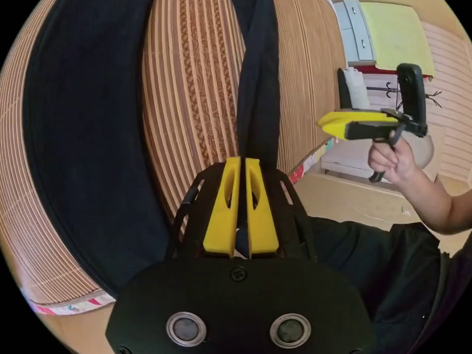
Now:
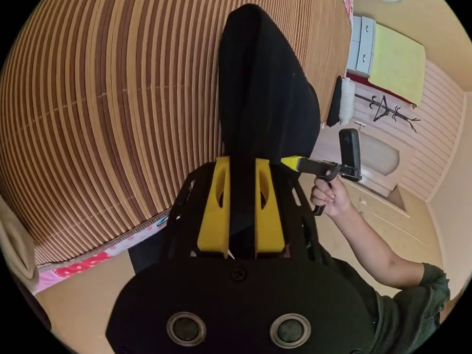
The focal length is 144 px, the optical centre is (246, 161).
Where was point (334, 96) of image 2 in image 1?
[341, 94]
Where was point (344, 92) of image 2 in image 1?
[351, 87]
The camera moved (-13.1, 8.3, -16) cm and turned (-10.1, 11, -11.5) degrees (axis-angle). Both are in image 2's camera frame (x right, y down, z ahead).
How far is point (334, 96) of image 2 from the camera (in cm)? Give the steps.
Same point in image 1: (341, 94)
Lens distortion: too large to triangulate
Depth by eye ≈ 72.5 cm
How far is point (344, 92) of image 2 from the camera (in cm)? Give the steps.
Same point in image 1: (351, 87)
Lens distortion: too large to triangulate
Depth by eye ≈ 67.7 cm
